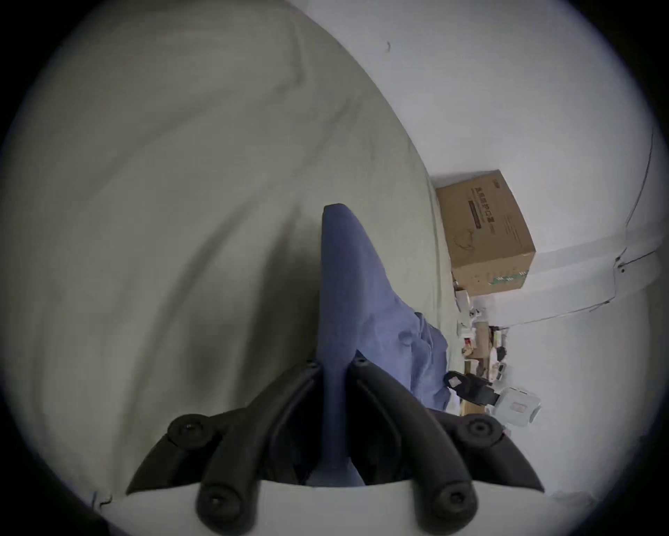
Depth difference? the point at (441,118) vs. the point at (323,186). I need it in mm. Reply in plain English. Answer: Estimated 525 mm.
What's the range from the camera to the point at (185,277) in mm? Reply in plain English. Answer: I'd say 91 mm.
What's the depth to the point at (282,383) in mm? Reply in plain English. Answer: It's 73 mm away.
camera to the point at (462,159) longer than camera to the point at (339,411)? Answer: Yes
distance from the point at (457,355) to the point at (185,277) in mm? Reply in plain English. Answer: Somewhere around 1062 mm.
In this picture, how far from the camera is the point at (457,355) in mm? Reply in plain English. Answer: It's 789 mm away.
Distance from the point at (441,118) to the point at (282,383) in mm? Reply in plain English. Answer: Roughly 1192 mm in a straight line.
